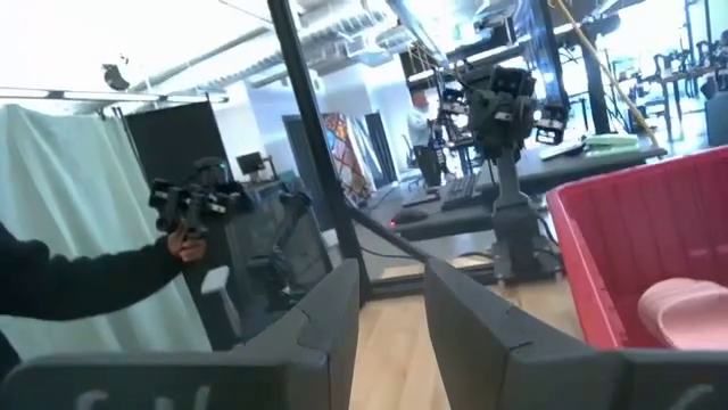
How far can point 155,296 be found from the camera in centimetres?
212.8

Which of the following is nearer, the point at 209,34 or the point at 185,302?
the point at 185,302

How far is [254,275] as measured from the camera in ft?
3.103

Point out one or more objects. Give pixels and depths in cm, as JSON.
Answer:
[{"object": "pink slide", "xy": [683, 308], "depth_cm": 46.0}]

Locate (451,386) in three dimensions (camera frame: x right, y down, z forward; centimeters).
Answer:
(2.0, 4.1, 8.3)

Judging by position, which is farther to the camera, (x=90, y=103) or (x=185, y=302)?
(x=90, y=103)

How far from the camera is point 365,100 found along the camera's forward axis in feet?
18.803

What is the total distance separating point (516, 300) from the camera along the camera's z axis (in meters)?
0.685

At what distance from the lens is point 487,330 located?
2.58 inches

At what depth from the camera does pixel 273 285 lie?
96.1 cm

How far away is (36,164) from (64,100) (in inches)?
78.75

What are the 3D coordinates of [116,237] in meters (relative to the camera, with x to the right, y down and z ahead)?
(-1.324, 0.162, 1.984)

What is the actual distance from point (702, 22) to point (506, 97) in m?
5.546

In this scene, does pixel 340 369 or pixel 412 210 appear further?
pixel 412 210

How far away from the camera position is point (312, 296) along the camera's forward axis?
0.079 metres

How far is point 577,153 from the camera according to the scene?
1.065 metres

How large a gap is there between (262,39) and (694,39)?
17.038 feet

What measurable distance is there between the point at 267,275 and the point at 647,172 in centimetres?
80.9
